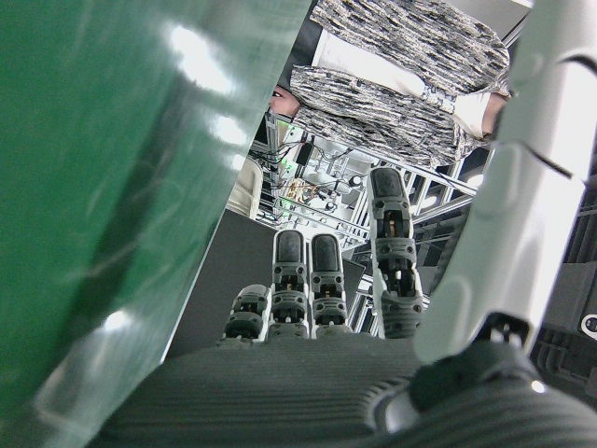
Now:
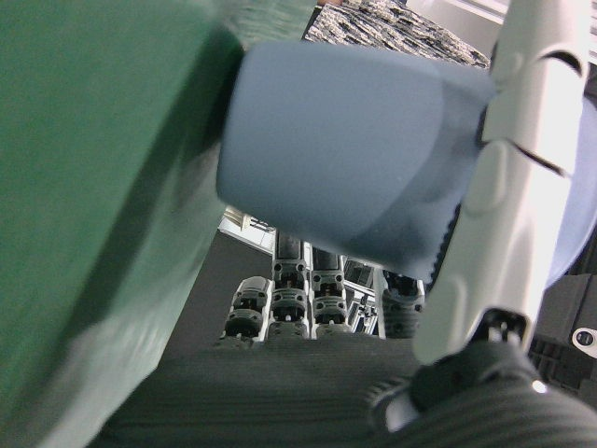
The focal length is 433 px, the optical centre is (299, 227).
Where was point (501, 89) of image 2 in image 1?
moved
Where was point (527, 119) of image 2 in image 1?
moved
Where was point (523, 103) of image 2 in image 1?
moved
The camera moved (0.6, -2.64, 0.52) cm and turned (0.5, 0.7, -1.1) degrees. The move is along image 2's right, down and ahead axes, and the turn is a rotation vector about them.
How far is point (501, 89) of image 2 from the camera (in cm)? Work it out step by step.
Same point in image 1: it moved, so can't triangulate
Estimated depth ≈ 9.7 cm
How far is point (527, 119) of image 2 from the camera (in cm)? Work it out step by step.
Same point in image 1: it moved, so can't triangulate
Estimated depth ≈ 8.9 cm
